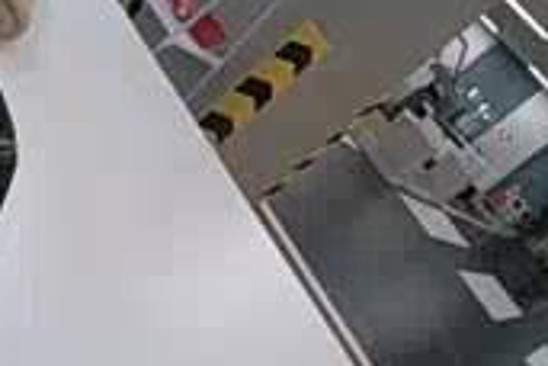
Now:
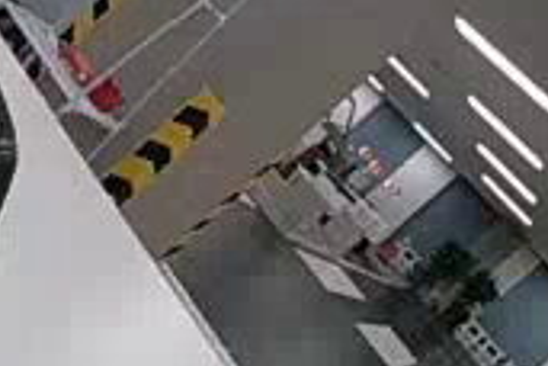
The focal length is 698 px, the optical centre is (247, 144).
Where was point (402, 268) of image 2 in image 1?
[509, 217]
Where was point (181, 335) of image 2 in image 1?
[271, 278]
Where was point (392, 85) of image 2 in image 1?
[507, 24]
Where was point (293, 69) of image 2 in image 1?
[402, 2]
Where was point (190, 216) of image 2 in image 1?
[293, 155]
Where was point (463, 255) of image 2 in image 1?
out of view
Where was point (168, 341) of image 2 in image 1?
[256, 285]
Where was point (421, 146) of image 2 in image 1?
[536, 90]
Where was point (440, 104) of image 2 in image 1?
out of view
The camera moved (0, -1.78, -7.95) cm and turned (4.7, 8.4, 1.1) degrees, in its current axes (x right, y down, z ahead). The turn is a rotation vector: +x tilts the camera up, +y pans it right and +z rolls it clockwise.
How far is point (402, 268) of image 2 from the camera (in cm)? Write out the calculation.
Match in image 1: (509, 217)
Lens distortion: small
Without the rotation = (509, 217) rotated by (-4.7, -8.4, -1.1) degrees = (402, 267)
Shift in y = 267 - 268 = -1 px, too small to triangulate
Estimated depth: about 1144.5 cm
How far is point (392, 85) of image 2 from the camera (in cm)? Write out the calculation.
Match in image 1: (507, 24)
Lens distortion: small
Without the rotation = (507, 24) rotated by (-4.7, -8.4, -1.1) degrees = (392, 82)
Shift in y = 82 - 85 = -3 px, too small to triangulate
Estimated depth: about 1046.7 cm
